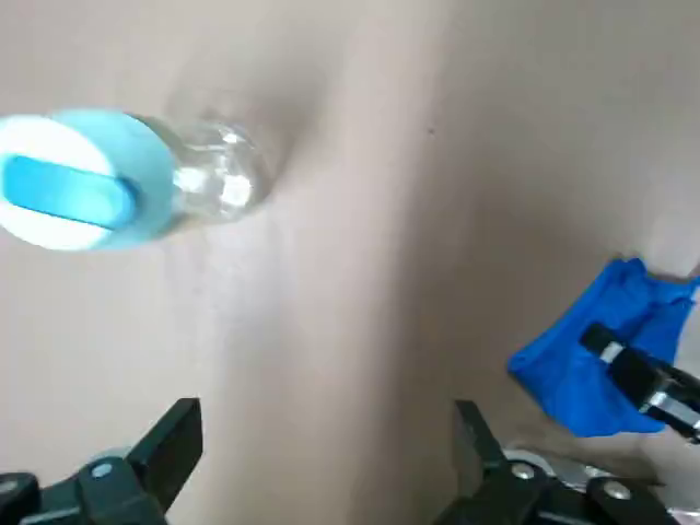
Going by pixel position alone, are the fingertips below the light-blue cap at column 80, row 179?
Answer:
yes
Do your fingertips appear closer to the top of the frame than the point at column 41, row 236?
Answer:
no
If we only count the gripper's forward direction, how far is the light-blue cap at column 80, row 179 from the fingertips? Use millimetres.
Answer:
20 millimetres
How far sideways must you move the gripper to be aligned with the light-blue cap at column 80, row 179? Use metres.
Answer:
0.100 metres to the left
